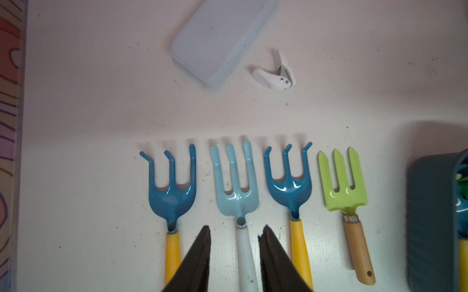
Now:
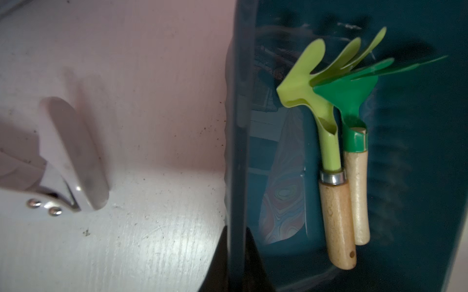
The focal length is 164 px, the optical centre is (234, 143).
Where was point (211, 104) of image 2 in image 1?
[317, 43]
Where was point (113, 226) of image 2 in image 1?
[295, 100]
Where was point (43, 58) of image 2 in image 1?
[263, 45]
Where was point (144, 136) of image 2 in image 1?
[296, 62]
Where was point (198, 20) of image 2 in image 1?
[303, 16]
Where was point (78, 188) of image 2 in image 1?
[291, 72]
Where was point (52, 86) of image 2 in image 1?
[267, 53]
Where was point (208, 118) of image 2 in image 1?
[317, 49]
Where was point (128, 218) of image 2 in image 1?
[299, 95]
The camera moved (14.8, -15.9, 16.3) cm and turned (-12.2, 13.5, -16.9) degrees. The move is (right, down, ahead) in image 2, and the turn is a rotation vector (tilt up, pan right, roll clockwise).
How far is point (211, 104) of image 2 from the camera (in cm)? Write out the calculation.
Same point in image 1: (317, 43)
Lens distortion: small, but non-square pixels can throw off triangulation
Estimated depth ≈ 12.2 cm
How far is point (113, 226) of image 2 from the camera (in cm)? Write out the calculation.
Same point in image 1: (295, 100)
Lens distortion: small
Without the rotation = (295, 100) rotated by (12.2, -13.5, 16.9) degrees = (272, 79)
Shift in x = 272 − 113 = 159 px
Pixels from centre = 272 − 234 = 38 px
Depth = (focal length × move right − pixels from centre × move ahead) ÷ shift = (164 × 14.8 − 38 × 16.3) ÷ 159 = (2427.2 − 619.4) ÷ 159 = 1807.8 ÷ 159 = 11.4 cm
